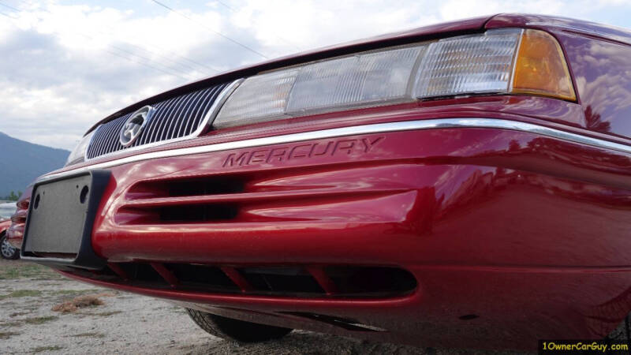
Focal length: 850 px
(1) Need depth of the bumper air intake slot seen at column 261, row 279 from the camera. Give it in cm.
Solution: around 159.5 cm
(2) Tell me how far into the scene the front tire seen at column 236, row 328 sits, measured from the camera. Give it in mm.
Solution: around 2259 mm
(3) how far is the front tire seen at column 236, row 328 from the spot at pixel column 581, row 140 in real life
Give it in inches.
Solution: around 46.5 in
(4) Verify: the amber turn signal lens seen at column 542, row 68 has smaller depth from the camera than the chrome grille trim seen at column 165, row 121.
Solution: yes
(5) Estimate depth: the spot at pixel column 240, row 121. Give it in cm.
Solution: around 168.0 cm
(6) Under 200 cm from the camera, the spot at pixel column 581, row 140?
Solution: yes
